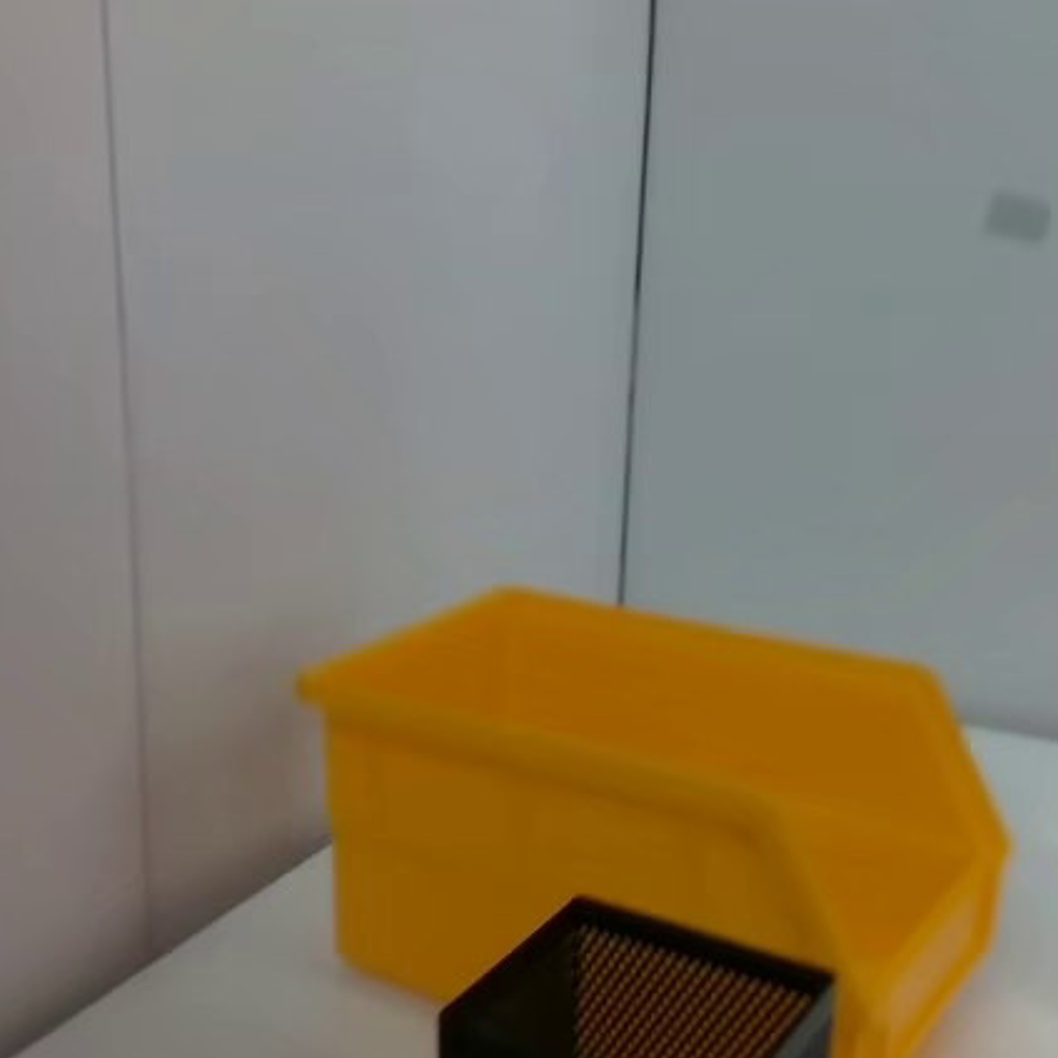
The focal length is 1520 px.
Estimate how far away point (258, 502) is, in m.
0.62
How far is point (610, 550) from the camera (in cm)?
88.5
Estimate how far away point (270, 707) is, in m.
0.65
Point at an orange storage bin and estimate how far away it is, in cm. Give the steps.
Location: (537, 749)
Edges: (330, 779), (997, 906)
Apparent span = sqrt((997 - 330)**2 + (906 - 779)**2) = 679 px
True span ~ 23.7 cm
Depth = focal length * true span / apparent span = 1520 * 23.7 / 679 = 53.1 cm
